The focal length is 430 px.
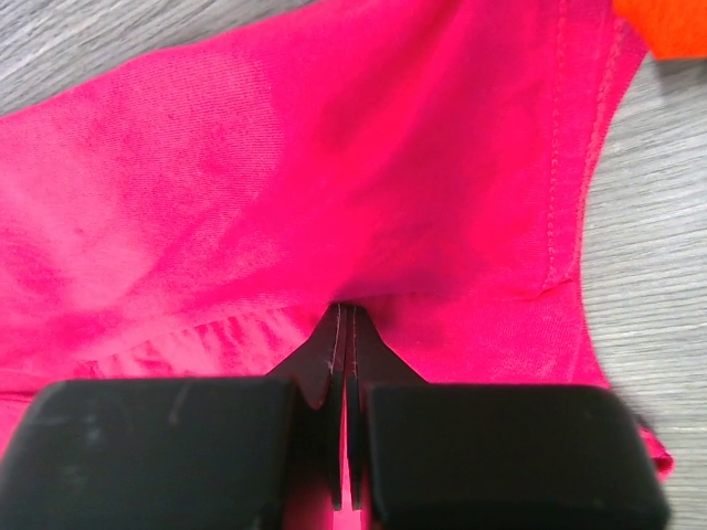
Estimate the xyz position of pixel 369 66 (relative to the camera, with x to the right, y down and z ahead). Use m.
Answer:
(0.003, -0.047, 0.103)

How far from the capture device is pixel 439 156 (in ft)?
0.365

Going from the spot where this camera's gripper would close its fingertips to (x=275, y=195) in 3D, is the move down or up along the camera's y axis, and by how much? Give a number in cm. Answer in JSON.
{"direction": "up", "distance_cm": 3.8}

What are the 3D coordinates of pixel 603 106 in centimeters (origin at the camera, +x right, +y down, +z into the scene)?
(5.7, -3.6, 9.8)

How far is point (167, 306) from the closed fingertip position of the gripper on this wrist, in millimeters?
71

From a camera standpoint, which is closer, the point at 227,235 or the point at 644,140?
the point at 644,140

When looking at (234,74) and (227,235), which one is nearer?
(234,74)

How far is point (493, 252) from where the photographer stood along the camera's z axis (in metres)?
0.116

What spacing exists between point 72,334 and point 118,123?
11.0 cm

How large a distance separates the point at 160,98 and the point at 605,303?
14.2 centimetres

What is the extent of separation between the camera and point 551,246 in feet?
0.367

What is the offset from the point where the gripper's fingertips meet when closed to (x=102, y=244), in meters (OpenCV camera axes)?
(-0.092, -0.025, 0.011)

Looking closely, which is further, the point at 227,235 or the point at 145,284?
the point at 145,284

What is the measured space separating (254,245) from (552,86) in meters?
0.095

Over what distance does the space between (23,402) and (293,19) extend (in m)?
0.261

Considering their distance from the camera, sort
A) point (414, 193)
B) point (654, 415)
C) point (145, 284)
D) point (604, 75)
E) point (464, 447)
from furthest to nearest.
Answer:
point (145, 284) → point (654, 415) → point (414, 193) → point (604, 75) → point (464, 447)

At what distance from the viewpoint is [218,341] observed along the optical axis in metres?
0.168

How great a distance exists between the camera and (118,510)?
0.029 metres

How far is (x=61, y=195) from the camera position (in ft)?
0.507

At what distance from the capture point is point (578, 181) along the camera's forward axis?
0.342 ft

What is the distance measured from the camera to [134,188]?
143 millimetres

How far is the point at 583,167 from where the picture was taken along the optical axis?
103mm

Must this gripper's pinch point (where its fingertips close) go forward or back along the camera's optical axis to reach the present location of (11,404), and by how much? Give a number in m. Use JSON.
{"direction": "forward", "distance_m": 0.098}

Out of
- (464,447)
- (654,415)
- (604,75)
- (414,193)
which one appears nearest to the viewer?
(464,447)

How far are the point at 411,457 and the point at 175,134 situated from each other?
12.4 cm

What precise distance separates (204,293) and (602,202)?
130 mm

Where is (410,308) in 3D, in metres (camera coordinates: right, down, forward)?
(0.017, 0.014, 0.136)
